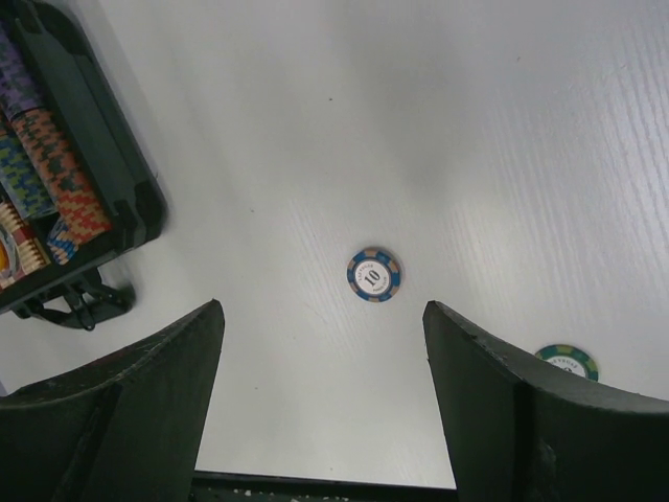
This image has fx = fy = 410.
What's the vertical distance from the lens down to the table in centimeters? around 26.3 cm
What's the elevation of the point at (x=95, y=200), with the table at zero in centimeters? around 5.2 cm
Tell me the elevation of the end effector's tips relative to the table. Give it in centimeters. around 14.5 cm
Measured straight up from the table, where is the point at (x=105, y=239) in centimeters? around 5.2 cm
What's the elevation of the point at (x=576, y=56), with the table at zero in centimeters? around 0.0 cm
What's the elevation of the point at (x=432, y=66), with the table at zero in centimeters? around 0.0 cm
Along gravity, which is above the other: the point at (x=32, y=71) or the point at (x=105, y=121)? the point at (x=32, y=71)
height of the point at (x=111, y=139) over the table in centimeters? around 2.5 cm
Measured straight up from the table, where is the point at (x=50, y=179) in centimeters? around 6.8 cm
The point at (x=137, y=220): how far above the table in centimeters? around 3.9 cm
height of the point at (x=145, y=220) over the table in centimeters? around 3.2 cm
